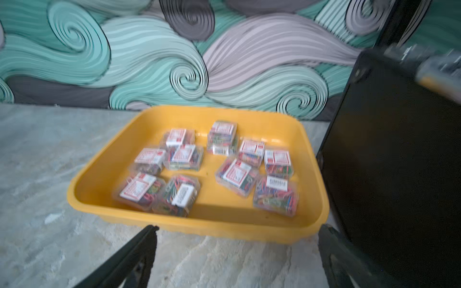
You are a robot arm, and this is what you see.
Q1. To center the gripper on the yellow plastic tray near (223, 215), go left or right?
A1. Left.

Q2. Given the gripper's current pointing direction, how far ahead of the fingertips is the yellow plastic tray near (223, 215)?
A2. 127 mm.

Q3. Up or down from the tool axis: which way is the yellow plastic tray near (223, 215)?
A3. Down.

